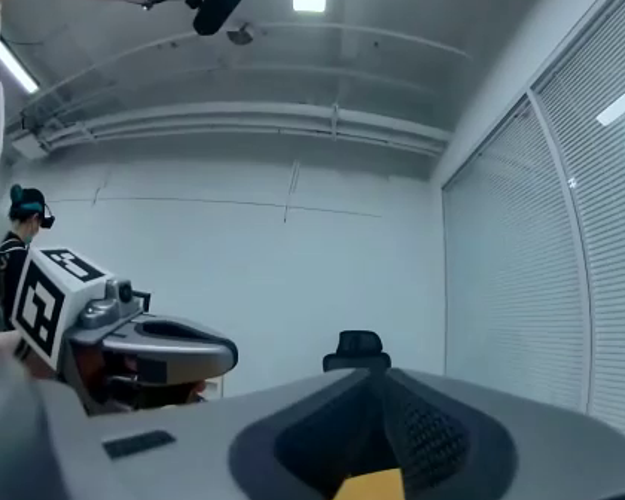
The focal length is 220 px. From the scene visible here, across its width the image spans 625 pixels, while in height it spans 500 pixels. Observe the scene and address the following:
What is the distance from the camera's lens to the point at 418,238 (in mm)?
1864

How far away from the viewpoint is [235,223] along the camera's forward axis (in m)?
2.06

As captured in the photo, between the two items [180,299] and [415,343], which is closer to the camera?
[415,343]

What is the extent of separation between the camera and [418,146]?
1711 millimetres

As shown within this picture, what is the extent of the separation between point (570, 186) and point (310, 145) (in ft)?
7.12

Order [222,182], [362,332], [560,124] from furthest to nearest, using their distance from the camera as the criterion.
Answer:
[222,182] > [362,332] > [560,124]

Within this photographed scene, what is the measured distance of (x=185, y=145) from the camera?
7.718 ft

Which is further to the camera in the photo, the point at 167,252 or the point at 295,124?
the point at 167,252

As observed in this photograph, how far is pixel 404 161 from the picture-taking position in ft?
6.91

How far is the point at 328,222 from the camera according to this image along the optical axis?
199.1 centimetres

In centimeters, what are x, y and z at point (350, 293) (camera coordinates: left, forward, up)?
(-30.1, 179.9, -36.0)

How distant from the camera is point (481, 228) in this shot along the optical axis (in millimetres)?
1111

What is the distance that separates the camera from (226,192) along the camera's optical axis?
214.9 cm

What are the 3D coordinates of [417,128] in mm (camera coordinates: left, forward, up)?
(-798, 1563, 1006)

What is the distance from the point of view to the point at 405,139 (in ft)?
5.60

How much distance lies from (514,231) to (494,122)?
2.271 feet

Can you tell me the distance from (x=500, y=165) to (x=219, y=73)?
2.90 meters

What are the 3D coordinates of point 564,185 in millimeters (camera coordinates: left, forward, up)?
(-946, 507, 276)

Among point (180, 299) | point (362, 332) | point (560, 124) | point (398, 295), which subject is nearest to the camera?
point (560, 124)

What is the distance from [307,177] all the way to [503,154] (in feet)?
5.38

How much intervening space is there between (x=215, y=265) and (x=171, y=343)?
1.96 metres

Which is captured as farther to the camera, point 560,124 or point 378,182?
point 378,182

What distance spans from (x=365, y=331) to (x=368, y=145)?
1.83m
